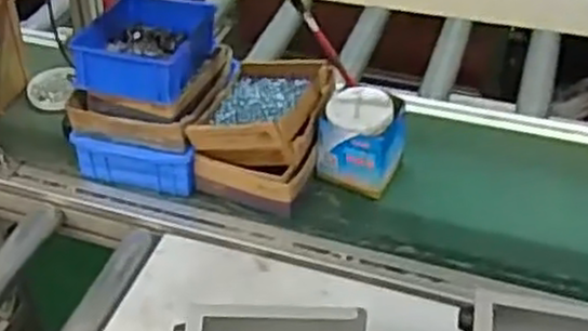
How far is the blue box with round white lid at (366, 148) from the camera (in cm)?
109.4
